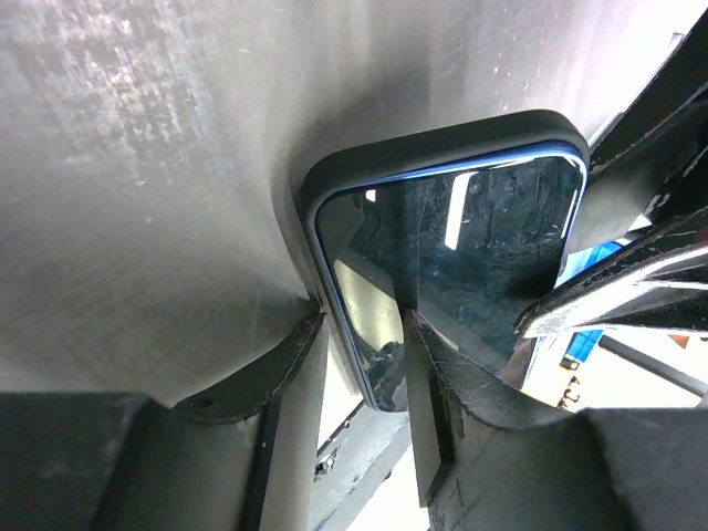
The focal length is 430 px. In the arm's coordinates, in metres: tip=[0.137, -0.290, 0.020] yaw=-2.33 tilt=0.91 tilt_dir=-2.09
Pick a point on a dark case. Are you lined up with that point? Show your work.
Dark case: at (443, 135)
Where the gripper would land if lowered vertically: (362, 321)
Gap right in the image ~ 0.016 m
Gap up in the image ~ 0.065 m
Image right, in the arm's axes = (cos(yaw), sin(yaw)) = (cos(-2.33), sin(-2.33)) = (-0.688, -0.725)
Image up, in the arm's axes = (-sin(yaw), cos(yaw)) = (0.725, -0.688)
Move = gap right * image right + gap up * image up = 0.016 * (-0.688, -0.725) + 0.065 * (0.725, -0.688) = (0.036, -0.056) m
Target = tip + move = (0.137, -0.290) + (0.036, -0.056) = (0.173, -0.346) m
Distance to move = sqrt(0.036**2 + (-0.056)**2) = 0.067 m
Lined up (within 0.02 m)? 0.067 >= 0.02, so no
